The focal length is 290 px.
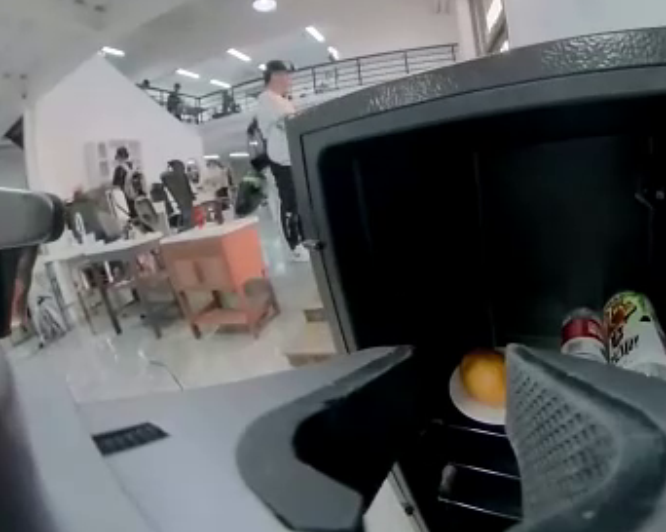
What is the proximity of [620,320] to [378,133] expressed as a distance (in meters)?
0.41

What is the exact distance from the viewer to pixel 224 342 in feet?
8.12

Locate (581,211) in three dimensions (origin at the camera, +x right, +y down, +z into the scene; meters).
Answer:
(0.369, -0.070, 0.333)

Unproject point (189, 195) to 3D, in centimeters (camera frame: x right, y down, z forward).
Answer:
(-142.7, -61.9, 295.2)

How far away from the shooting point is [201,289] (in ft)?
7.84

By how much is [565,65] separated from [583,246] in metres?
0.39

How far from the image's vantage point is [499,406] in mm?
338

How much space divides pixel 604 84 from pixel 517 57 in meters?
0.05

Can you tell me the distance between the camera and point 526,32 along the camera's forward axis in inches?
67.08

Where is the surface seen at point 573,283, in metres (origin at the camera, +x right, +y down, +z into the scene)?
(0.384, 0.049, 0.381)

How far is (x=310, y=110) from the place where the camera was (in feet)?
0.76

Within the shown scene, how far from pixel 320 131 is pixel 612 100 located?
209 millimetres

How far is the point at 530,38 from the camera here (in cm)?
166.3

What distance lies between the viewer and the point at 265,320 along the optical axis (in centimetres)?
264.9

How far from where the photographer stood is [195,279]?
2.36 meters

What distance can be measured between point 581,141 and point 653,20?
1.17 m

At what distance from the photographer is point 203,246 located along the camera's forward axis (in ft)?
7.32

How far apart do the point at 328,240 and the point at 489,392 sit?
284mm
